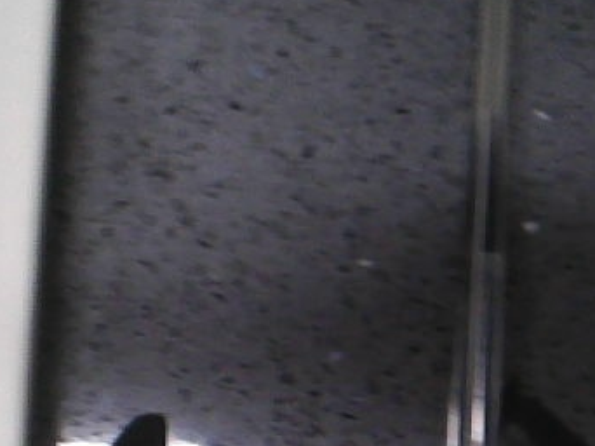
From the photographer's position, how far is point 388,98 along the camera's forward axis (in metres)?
0.21

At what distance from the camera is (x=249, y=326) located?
0.685ft

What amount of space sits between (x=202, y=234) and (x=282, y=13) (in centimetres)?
5.8

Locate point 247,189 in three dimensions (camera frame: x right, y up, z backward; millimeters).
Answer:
(-12, 8, -211)

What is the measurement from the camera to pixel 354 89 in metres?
0.21

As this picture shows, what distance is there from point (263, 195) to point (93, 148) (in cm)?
4.3

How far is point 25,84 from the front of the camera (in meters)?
0.21

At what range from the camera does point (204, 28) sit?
0.698 feet

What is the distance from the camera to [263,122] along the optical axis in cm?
21.1

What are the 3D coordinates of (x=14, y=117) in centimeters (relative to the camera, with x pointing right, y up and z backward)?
(-6.8, 2.5, -20.9)

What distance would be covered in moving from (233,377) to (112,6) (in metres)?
0.10

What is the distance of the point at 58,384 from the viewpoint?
0.683ft

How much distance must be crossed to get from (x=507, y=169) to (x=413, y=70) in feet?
0.11

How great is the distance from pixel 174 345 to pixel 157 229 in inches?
1.13

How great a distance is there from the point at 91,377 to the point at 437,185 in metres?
0.10

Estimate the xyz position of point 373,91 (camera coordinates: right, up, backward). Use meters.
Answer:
(0.019, 0.032, -0.212)

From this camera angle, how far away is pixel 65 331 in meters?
0.21

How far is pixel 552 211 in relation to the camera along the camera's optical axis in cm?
21.0
